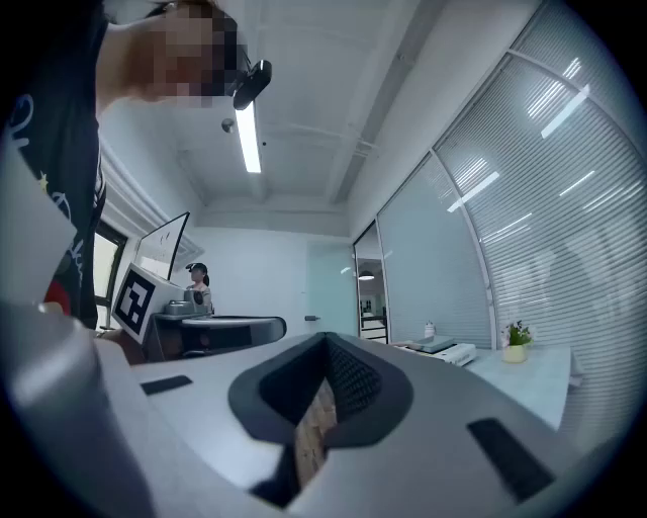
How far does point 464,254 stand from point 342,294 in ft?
6.626

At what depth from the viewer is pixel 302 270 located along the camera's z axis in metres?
2.644

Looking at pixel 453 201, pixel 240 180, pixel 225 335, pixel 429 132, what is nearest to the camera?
pixel 225 335

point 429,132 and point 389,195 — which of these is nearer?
point 429,132

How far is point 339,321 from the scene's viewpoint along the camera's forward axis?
2467 millimetres

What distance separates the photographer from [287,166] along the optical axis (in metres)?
2.496

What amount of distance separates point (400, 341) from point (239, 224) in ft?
10.703

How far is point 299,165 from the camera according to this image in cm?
250.7

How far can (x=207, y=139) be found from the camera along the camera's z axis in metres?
1.662

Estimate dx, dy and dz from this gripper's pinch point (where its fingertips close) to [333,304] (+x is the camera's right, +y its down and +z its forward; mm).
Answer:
(115, 717, 2435)

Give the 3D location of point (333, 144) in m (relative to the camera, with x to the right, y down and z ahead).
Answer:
(0.102, -1.850, 2.121)

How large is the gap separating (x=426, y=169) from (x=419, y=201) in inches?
12.48

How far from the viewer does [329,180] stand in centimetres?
287.3

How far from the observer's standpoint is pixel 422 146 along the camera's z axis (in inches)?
44.70

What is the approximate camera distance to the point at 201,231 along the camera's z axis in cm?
252.1

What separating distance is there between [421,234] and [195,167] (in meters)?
3.684

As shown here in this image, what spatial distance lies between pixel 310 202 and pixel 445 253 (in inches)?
112.68

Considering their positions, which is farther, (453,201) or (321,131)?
(321,131)

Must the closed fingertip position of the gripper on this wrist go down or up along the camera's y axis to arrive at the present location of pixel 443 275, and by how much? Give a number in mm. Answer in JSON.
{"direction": "down", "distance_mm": 76}

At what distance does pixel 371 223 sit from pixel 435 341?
1.854 meters

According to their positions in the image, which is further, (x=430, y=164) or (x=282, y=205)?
(x=282, y=205)

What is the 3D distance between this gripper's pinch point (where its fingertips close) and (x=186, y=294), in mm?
183

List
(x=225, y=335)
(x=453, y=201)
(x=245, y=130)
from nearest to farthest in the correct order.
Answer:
(x=225, y=335) → (x=453, y=201) → (x=245, y=130)

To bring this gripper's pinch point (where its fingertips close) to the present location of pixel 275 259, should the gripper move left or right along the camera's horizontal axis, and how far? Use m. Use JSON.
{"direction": "left", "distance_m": 0.904}

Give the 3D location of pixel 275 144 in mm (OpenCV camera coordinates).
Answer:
(-821, -1839, 2041)

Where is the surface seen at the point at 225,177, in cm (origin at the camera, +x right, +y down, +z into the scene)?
(-195.4, -157.9, 244.0)

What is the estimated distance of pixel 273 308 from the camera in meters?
2.371
